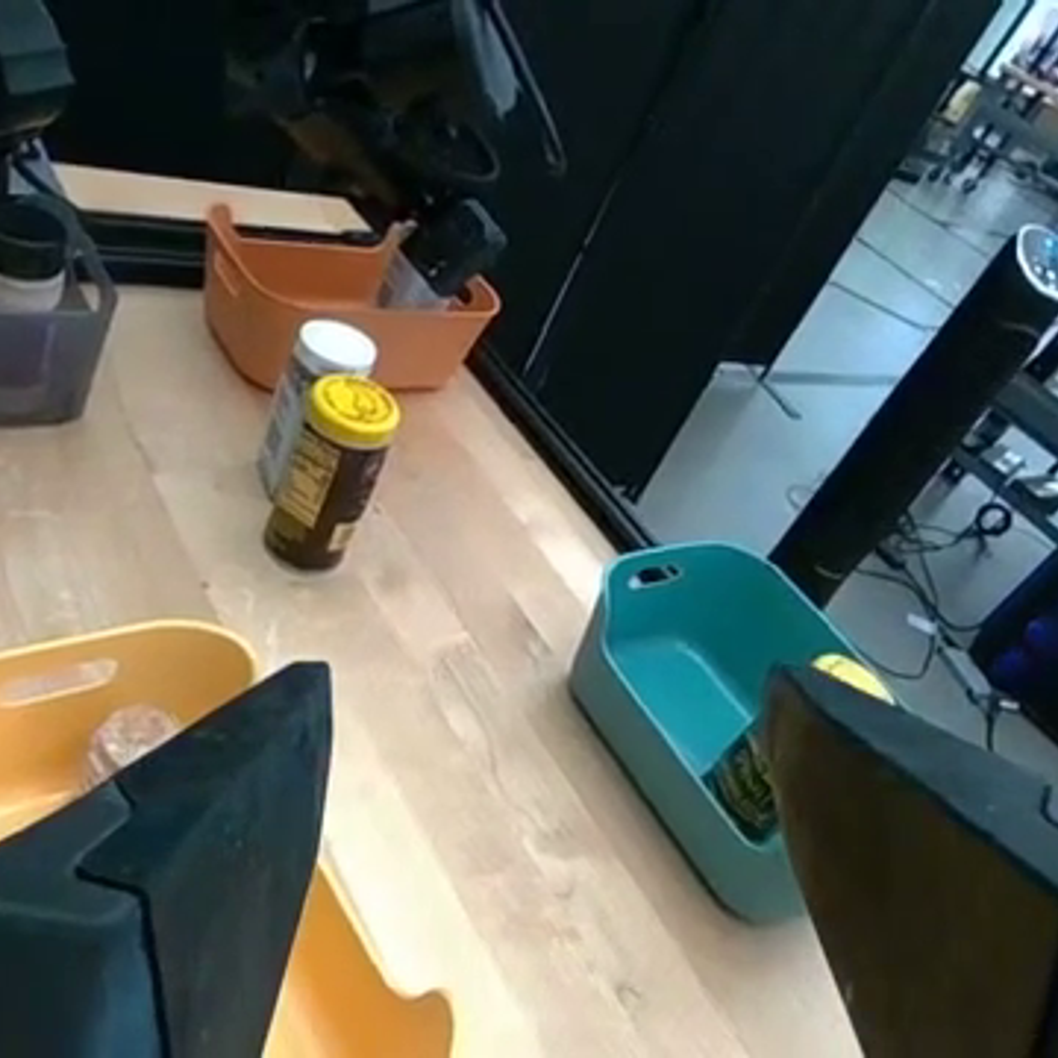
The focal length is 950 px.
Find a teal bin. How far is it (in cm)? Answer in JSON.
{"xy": [703, 618], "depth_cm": 60.0}
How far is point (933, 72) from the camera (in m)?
2.464
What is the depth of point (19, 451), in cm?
53.6
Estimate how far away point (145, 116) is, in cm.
139.9
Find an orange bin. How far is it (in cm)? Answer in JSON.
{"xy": [339, 268], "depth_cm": 76.3}
